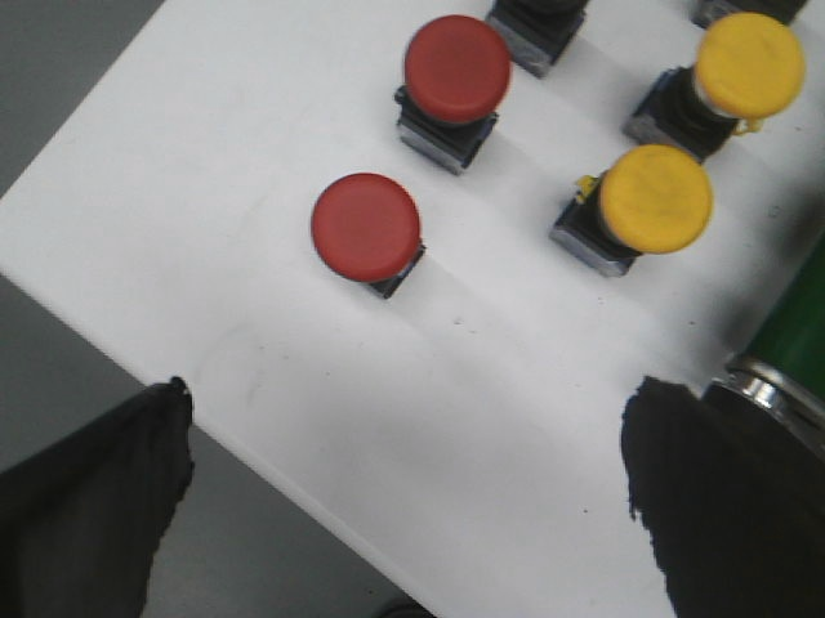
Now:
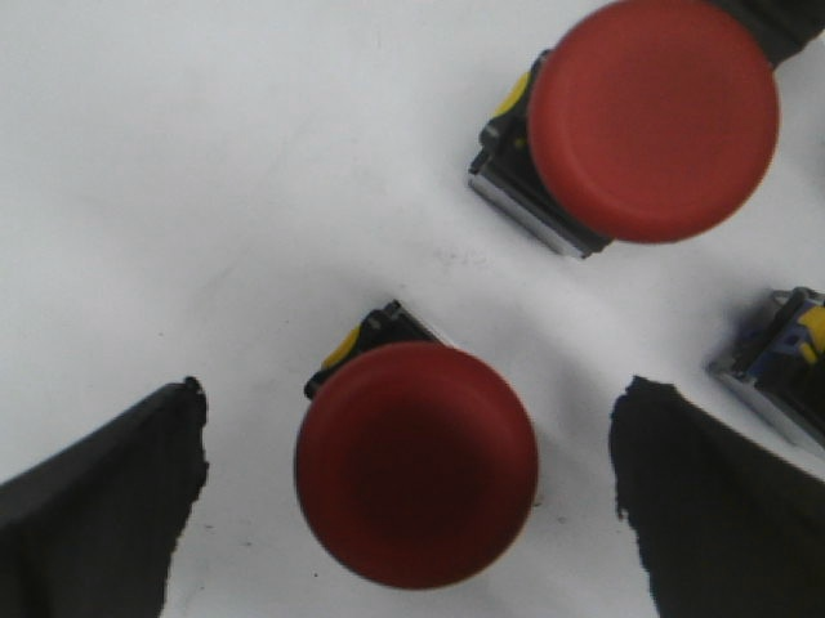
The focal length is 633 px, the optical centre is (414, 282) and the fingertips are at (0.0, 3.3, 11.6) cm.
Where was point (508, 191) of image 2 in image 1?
[417, 130]
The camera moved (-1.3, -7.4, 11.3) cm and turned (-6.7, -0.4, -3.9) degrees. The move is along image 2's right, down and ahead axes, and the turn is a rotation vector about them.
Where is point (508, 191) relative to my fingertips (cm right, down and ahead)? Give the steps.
Same point in image 1: (417, 130)
Lens distortion: small
With the camera's turn undone = (417, 130) rotated by (6.7, 0.4, 3.9) degrees = (435, 50)
Disparity in y = 50 - 191 = -141 px
Pixels from centre = 50 - 282 = -232 px
Depth = (focal length * move down - pixels from centre * move ahead) / disparity = (633 * (-7.4) - (-232) * 11.3) / (-141) = (-4684.2 - (-2621.6)) / (-141) = -2062.6 / (-141) = 14.6 cm
Right of the camera = (x - centre x) * depth / focal length = (508 - 414) * 14.6 / 633 = 2.2 cm
Down from the camera = (y - centre y) * depth / focal length = (191 - 282) * 14.6 / 633 = -2.1 cm
From the fingertips = (right, down, depth) - fingertips = (2.2, -2.1, 14.6) - (0.0, 3.3, 11.6) = (2.2, -5.4, 3.0) cm
Between the fingers? no
